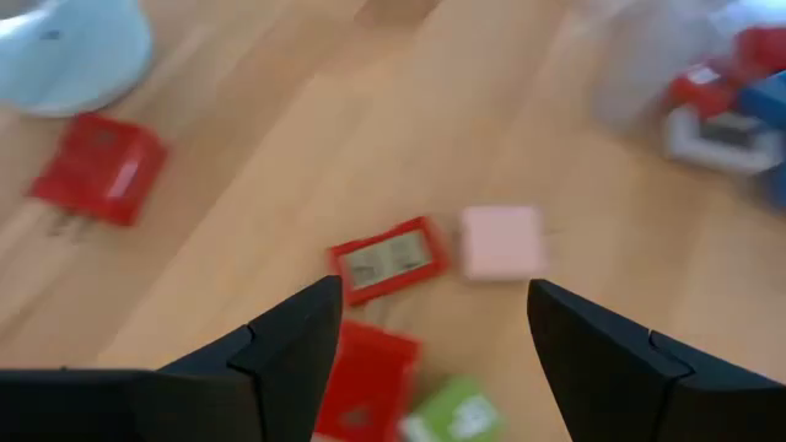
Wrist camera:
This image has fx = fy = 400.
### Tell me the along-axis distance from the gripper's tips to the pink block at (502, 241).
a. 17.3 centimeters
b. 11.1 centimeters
b.

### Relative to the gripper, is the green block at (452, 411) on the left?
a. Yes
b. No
b.

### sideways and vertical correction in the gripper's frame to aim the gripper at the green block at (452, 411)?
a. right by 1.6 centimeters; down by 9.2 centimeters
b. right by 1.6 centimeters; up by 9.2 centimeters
a.

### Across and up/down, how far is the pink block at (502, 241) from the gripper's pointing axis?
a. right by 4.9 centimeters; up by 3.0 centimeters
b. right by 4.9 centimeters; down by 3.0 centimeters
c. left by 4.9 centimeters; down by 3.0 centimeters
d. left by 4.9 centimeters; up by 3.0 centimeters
b.

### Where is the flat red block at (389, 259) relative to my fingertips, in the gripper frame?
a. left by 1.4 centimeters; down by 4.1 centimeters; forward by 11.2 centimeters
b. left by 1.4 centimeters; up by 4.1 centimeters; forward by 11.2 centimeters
a.

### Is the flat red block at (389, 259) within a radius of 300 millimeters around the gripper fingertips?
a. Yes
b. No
a.

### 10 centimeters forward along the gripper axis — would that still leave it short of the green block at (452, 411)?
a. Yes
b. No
b.

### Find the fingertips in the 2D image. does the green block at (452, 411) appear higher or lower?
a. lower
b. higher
a.

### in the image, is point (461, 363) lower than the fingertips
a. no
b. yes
b.

